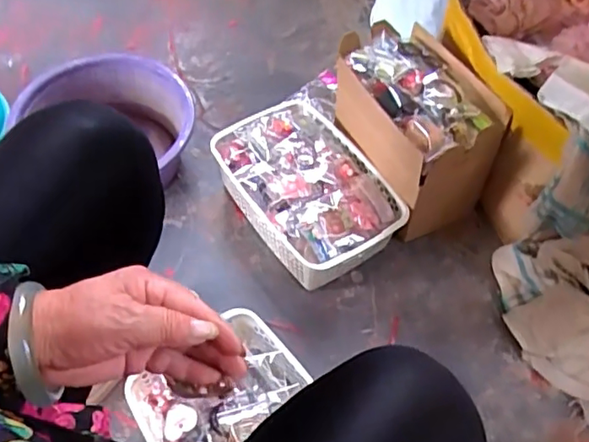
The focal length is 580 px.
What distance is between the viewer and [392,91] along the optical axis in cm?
80.8

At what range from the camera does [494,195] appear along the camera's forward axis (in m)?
0.887

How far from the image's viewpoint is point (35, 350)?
1.061 ft

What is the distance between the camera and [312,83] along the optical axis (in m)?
1.093

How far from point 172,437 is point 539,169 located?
0.606 metres

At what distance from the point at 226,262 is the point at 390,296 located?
26.2 centimetres

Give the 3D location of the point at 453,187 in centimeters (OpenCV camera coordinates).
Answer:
(23.0, -4.8, 84.9)

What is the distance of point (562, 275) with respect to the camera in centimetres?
83.8

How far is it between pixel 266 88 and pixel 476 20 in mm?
401

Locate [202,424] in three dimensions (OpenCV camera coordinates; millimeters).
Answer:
(-109, 240, 668)

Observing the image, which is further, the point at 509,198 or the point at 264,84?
the point at 264,84

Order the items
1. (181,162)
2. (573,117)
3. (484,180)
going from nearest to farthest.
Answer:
1. (573,117)
2. (484,180)
3. (181,162)

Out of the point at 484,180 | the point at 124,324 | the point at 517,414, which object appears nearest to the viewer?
the point at 124,324

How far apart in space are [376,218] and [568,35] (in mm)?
382

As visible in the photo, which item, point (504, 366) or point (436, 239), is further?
point (436, 239)

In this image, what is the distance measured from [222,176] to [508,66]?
1.599 ft

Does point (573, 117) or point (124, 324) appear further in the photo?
point (573, 117)

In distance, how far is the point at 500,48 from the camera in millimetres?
775

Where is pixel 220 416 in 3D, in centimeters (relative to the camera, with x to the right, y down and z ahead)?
(-8.7, 22.9, 66.7)

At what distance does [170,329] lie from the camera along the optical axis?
1.129 ft

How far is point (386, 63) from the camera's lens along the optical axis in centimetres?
84.6

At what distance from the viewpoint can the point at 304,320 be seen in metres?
0.860

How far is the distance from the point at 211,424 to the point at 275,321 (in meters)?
0.221
